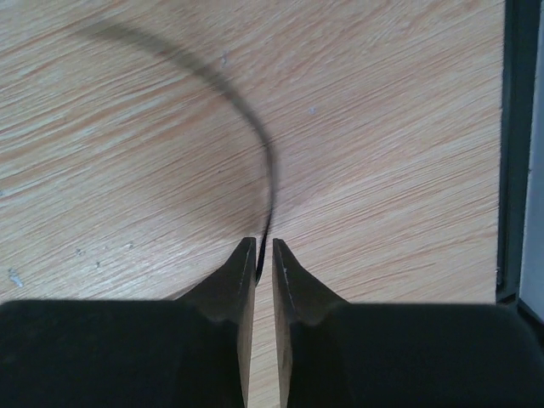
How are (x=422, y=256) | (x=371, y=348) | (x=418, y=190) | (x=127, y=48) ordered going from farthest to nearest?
(x=422, y=256), (x=418, y=190), (x=127, y=48), (x=371, y=348)

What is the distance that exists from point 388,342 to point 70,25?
0.126 meters

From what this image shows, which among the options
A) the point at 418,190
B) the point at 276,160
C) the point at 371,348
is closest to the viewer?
the point at 371,348

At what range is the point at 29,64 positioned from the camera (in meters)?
0.106

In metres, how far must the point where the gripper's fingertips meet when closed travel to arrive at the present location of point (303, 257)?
0.033

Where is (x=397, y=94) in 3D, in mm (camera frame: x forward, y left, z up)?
(145, -54, 49)

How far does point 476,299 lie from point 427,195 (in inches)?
4.36

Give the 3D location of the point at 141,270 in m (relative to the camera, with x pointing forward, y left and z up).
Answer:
(0.151, 0.060, -0.029)

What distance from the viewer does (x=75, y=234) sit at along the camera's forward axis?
13.5 centimetres

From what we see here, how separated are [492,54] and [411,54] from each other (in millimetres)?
42

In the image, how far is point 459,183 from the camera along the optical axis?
7.01 inches

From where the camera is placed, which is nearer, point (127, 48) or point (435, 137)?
point (127, 48)

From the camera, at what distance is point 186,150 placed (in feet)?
0.433

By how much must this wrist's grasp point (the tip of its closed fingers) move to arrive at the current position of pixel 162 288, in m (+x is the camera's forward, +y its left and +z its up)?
(0.010, 0.048, -0.021)

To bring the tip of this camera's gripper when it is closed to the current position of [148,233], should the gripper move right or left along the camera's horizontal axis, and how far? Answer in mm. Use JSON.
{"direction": "left", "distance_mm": 49}

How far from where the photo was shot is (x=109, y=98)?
0.382ft

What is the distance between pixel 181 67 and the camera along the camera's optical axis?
0.387 feet

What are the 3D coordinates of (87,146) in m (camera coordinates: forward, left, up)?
(0.122, 0.068, 0.022)

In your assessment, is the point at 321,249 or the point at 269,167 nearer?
the point at 269,167

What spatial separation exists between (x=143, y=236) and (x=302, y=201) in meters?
0.073

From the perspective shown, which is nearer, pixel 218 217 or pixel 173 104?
pixel 173 104

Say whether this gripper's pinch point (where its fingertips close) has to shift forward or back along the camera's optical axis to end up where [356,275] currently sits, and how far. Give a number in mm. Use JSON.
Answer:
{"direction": "forward", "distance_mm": 41}

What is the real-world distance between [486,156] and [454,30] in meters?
0.070

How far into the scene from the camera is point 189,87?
122 millimetres

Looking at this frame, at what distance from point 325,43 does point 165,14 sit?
58mm

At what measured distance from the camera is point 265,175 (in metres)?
0.146

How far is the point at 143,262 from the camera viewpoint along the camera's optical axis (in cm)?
15.0
